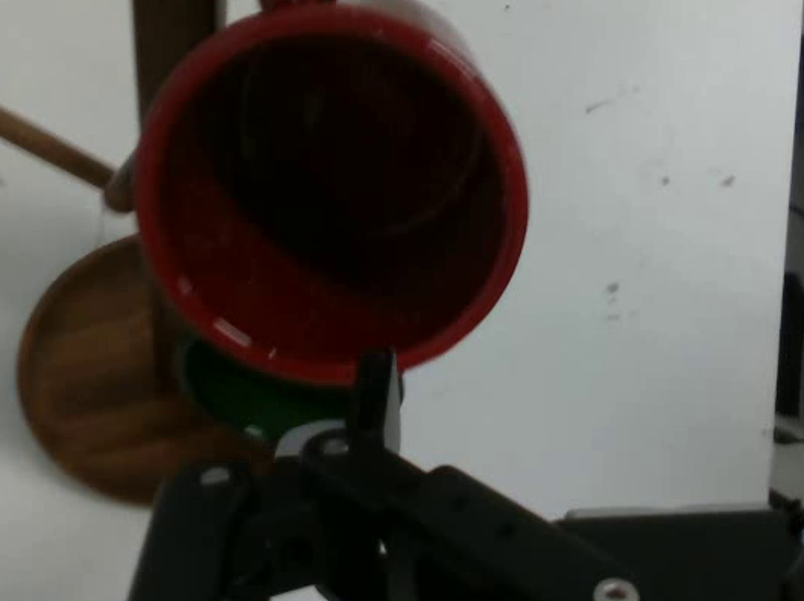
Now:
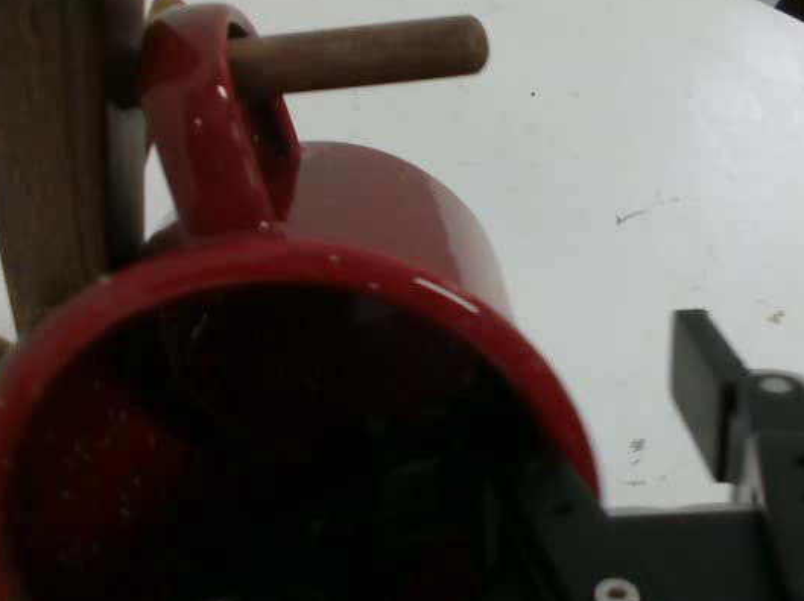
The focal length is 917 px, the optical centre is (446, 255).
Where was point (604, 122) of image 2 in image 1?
[570, 28]
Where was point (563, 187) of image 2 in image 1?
[537, 85]
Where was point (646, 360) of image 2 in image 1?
[617, 222]
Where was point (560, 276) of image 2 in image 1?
[539, 158]
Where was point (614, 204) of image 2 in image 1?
[583, 97]
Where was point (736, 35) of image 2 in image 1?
out of view
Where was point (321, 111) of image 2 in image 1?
hidden
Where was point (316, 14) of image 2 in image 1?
out of view
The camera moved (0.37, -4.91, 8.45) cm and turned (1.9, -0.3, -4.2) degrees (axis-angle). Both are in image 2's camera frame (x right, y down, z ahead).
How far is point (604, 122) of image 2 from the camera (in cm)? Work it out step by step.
In image 1: (570, 28)
Lens distortion: small
Without the rotation = (570, 28) rotated by (-1.9, 0.3, 4.2) degrees = (589, 70)
Shift in y = 70 - 122 = -52 px
Pixels from centre = 70 - 255 = -185 px
Depth = (focal length * move down - pixels from centre * move ahead) / shift = (917 * (-4.91) - (-185) * 8.45) / (-52) = (-4502.47 - (-1563.25)) / (-52) = -2939.22 / (-52) = 56.5 cm
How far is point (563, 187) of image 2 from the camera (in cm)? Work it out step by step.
In image 1: (537, 85)
Lens distortion: small
Without the rotation = (537, 85) rotated by (-1.9, 0.3, 4.2) degrees = (552, 123)
Shift in y = 123 - 187 = -64 px
Pixels from centre = 123 - 255 = -132 px
Depth = (focal length * move down - pixels from centre * move ahead) / shift = (917 * (-4.91) - (-132) * 8.45) / (-64) = (-4502.47 - (-1115.4)) / (-64) = -3387.07 / (-64) = 52.9 cm
